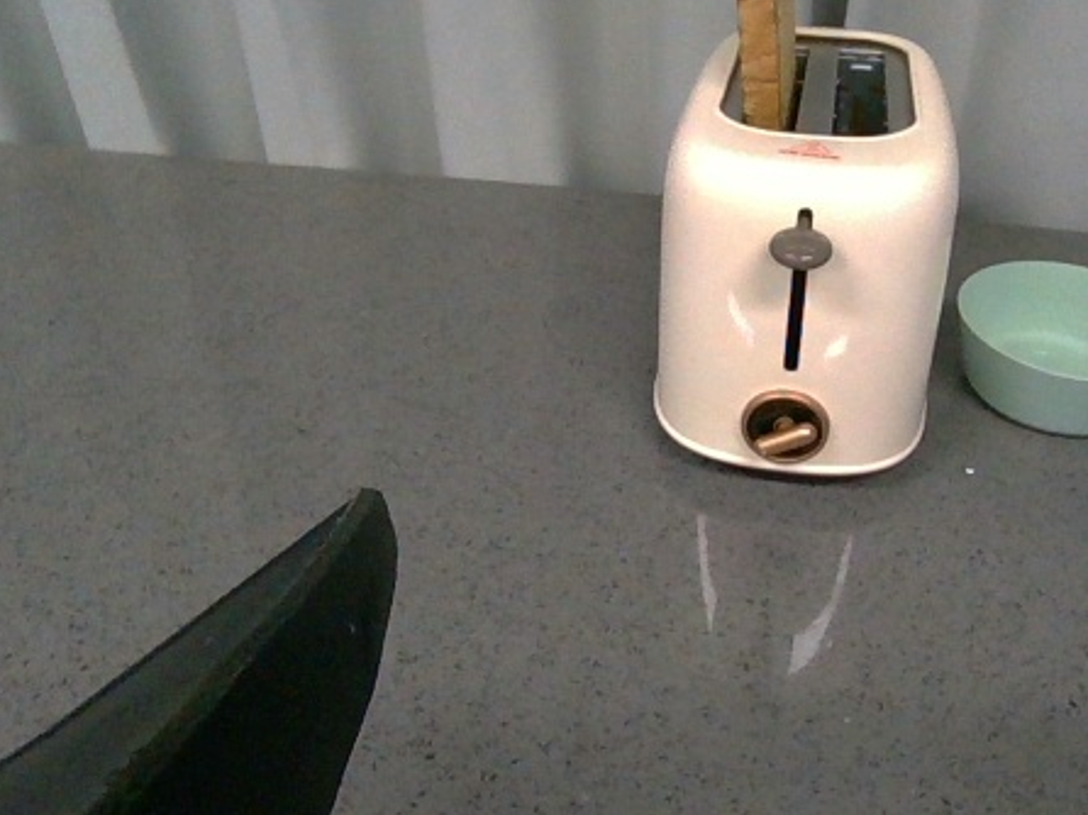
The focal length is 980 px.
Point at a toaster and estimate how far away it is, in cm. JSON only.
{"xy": [803, 233], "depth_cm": 37.0}
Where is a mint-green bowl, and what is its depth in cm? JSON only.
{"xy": [1069, 347], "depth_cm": 56.7}
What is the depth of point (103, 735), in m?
0.07
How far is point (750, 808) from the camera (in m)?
0.32
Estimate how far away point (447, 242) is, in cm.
67.8
